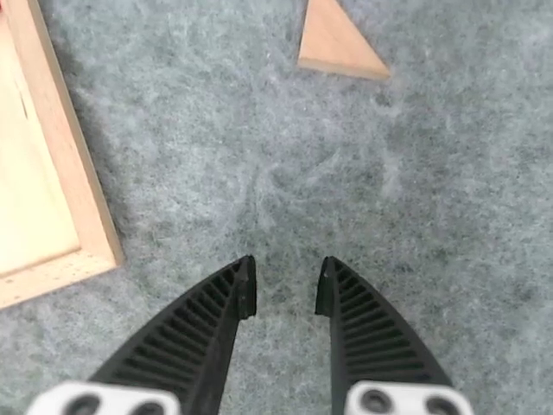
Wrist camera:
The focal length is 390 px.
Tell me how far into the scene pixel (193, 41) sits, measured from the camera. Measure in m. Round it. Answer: Maybe 0.15 m.
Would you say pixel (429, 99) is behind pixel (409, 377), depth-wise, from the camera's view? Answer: Yes.
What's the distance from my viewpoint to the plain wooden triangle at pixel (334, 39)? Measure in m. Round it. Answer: It's roughly 0.15 m from the lens.
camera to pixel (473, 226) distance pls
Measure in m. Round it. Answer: 0.15 m from the camera.
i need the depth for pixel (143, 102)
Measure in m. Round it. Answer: The depth is 0.15 m.
